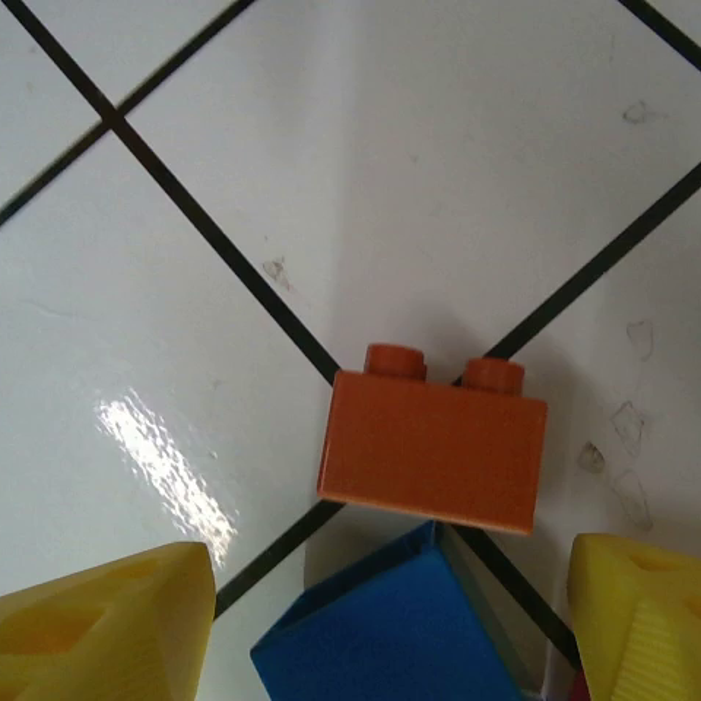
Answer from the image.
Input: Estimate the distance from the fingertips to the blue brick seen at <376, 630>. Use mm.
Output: 13 millimeters
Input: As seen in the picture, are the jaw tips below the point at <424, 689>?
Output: no
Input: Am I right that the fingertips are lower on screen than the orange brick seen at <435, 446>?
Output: yes
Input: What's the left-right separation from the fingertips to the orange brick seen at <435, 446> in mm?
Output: right 7 millimeters
